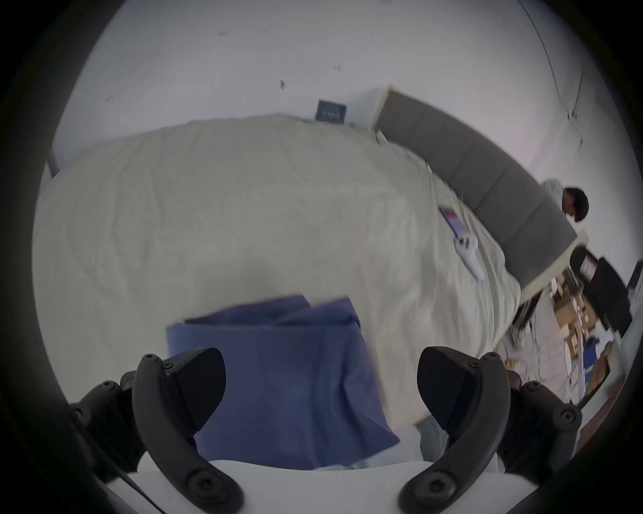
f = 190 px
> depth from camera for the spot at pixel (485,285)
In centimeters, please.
Looks like 38.4 cm.
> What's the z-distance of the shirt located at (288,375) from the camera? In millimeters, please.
Maybe 176 mm.
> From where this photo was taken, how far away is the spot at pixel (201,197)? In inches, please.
It's roughly 12.2 in from the lens.
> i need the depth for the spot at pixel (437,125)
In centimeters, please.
Approximately 58.4 cm.
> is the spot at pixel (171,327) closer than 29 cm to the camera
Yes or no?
yes
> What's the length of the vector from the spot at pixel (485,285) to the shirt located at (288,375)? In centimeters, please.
About 52.4 cm, straight-line.
